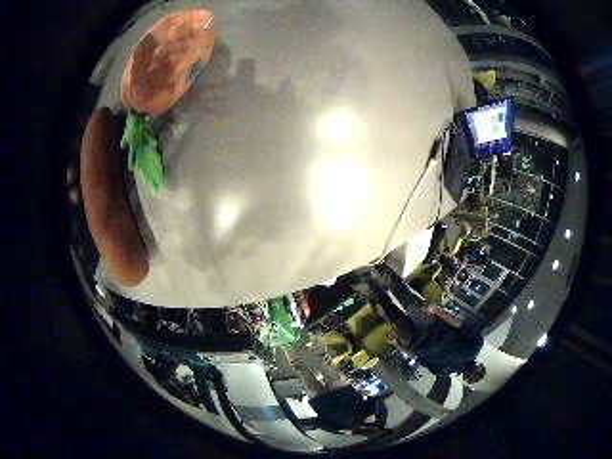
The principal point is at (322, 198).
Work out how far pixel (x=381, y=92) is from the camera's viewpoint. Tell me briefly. By my estimate, pixel (x=381, y=92) is 19.6 centimeters from the camera.
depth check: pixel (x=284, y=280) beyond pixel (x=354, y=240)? No
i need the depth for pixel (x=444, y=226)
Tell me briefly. From the lens, pixel (x=444, y=226) is about 198.4 centimeters away.
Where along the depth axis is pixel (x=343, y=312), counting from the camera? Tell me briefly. Pixel (x=343, y=312) lies at roughly 116.5 centimeters from the camera.
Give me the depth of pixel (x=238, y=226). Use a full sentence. From where the picture was taken, pixel (x=238, y=226) is about 15.7 centimeters away.
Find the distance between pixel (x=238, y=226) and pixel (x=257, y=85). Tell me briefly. Between pixel (x=238, y=226) and pixel (x=257, y=85), the distance is 16.6 centimeters.
